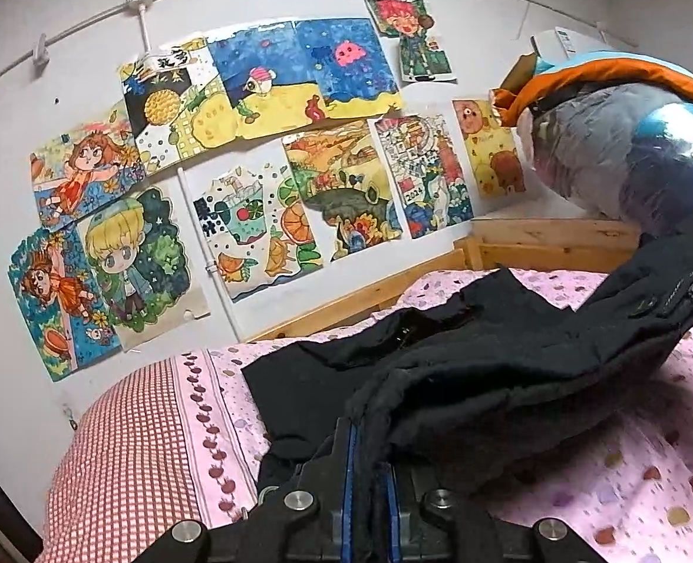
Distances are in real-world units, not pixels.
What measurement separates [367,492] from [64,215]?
0.97 m

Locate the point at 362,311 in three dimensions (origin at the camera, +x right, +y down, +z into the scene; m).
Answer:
(0.041, 0.078, 0.948)

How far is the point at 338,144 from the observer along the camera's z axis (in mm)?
955

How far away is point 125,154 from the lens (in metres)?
0.74

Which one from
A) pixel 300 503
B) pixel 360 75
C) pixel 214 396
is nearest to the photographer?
pixel 300 503

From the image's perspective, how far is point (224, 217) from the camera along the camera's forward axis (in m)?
0.86

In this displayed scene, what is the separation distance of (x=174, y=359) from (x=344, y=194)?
0.61 meters

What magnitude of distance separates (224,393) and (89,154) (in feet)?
2.33

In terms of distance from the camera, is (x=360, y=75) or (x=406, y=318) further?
(x=360, y=75)

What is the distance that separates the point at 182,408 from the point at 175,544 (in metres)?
0.47

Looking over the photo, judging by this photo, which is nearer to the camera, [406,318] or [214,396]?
[406,318]

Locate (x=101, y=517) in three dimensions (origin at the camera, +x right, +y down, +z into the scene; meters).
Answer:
(-0.258, 0.225, 0.248)

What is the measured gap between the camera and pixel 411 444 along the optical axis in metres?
0.09

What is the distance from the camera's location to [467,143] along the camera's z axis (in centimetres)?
111.4

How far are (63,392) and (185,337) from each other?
1.313 feet

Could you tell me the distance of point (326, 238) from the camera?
0.97m

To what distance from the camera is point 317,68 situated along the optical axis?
908mm

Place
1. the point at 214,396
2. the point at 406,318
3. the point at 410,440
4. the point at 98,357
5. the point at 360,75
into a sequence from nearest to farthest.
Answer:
the point at 410,440 → the point at 406,318 → the point at 214,396 → the point at 98,357 → the point at 360,75

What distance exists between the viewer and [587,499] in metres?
0.19

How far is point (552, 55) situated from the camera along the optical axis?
1.16m

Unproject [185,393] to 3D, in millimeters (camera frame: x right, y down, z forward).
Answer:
(-246, 161, 493)

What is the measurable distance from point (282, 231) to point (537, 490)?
2.690ft

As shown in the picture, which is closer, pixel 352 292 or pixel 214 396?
pixel 214 396
